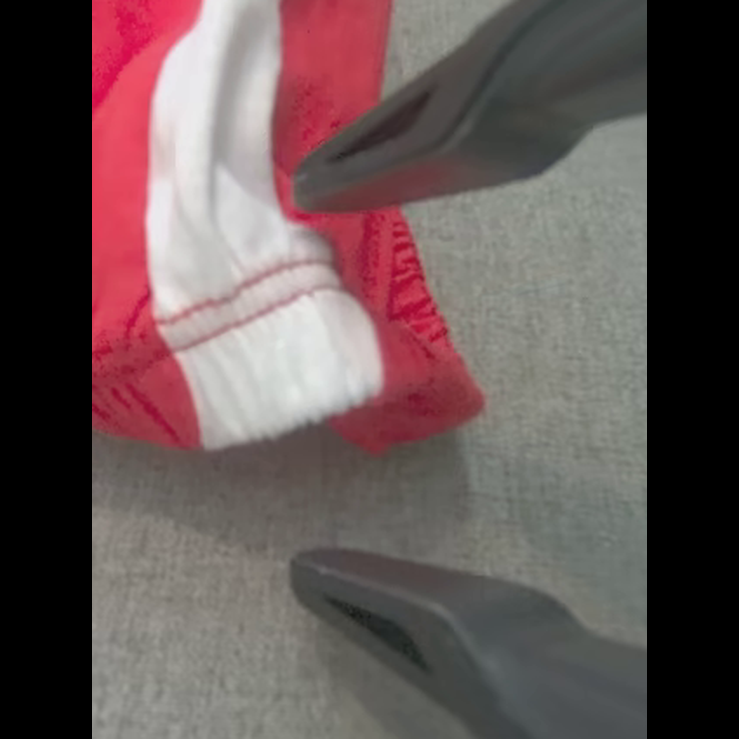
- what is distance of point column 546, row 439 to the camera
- 5.4 in
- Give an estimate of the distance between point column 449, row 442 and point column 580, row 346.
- 1.3 in
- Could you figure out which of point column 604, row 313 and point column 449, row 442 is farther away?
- point column 604, row 313
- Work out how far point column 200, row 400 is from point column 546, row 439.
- 2.4 in
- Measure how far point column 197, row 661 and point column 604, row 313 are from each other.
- 3.7 in
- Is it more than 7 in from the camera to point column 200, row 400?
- no
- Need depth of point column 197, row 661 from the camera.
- 4.2 in
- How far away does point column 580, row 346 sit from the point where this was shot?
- 5.9 in
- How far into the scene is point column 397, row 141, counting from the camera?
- 3.5 in
